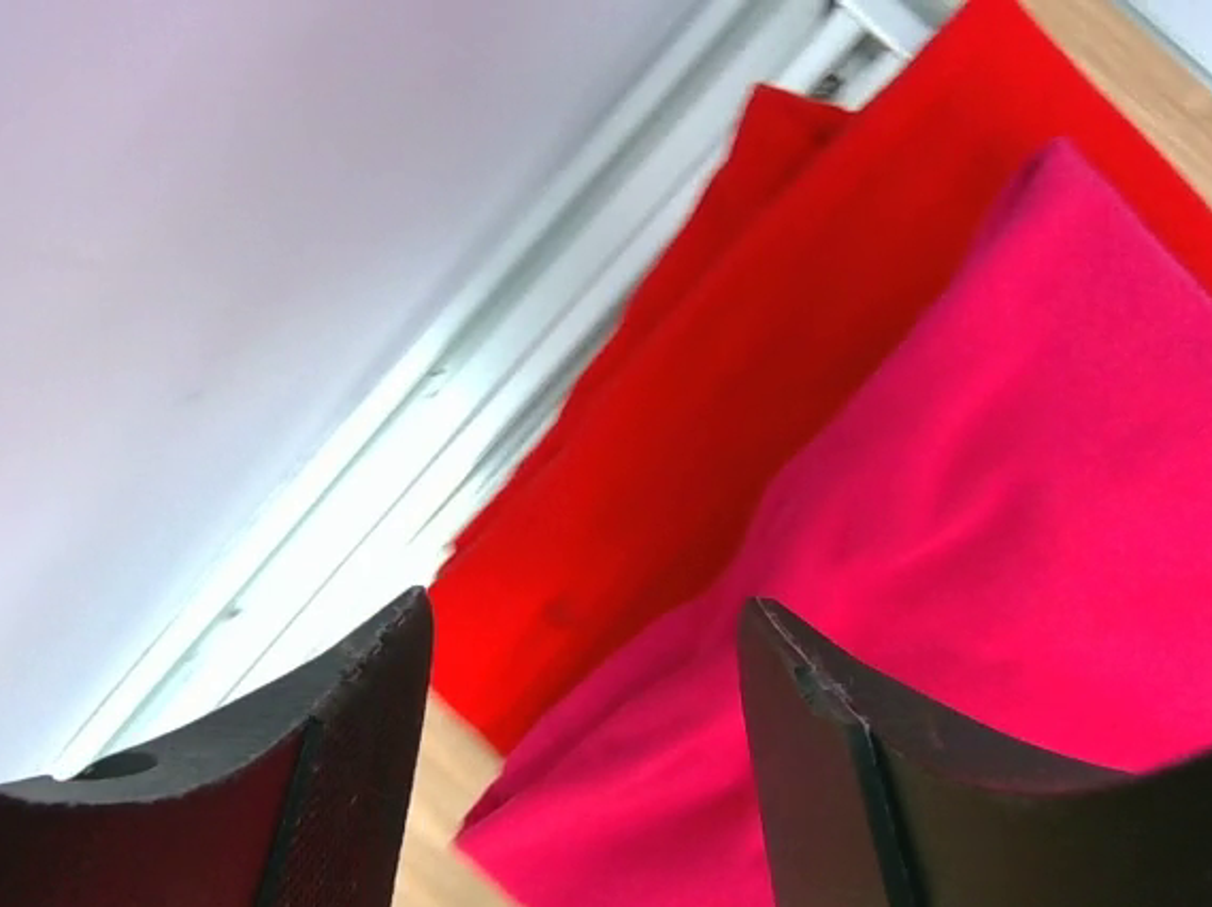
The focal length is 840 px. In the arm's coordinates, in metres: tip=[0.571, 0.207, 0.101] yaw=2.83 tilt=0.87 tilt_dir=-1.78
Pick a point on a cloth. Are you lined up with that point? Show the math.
Cloth: at (1038, 520)
Spot straight below the gripper: (622, 586)
Error right in the picture ≈ 0.093 m
Error up in the picture ≈ 0.017 m
Picture right, in the arm's axes = (cos(yaw), sin(yaw)) = (cos(2.83), sin(2.83)) = (-0.952, 0.307)
Picture up, in the arm's axes = (-sin(yaw), cos(yaw)) = (-0.307, -0.952)
Move = error right · picture right + error up · picture up = 0.093 · (-0.952, 0.307) + 0.017 · (-0.307, -0.952) = (-0.094, 0.012) m
Target = tip + move = (0.571, 0.207) + (-0.094, 0.012) = (0.477, 0.219) m
Distance to move = √((-0.094)² + 0.012²) = 0.095 m
Lined up (within 0.02 m)? 0.095 ≥ 0.02, so no
